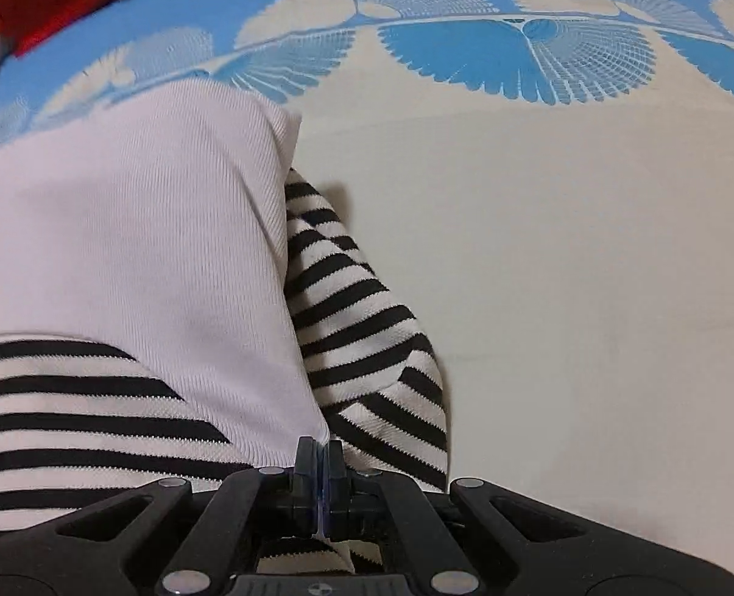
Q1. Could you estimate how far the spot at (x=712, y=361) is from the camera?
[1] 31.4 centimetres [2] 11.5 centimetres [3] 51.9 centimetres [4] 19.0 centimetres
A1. 4

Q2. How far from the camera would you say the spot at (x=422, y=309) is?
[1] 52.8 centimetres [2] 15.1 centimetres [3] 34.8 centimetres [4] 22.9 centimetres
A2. 4

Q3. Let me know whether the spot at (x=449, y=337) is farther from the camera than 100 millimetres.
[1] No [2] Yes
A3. 2

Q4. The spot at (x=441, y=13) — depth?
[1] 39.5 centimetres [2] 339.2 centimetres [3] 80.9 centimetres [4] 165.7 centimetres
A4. 1

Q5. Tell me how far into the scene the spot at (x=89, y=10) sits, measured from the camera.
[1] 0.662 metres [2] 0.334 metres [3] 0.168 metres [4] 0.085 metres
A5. 1

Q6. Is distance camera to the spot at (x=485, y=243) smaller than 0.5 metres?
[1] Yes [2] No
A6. 1

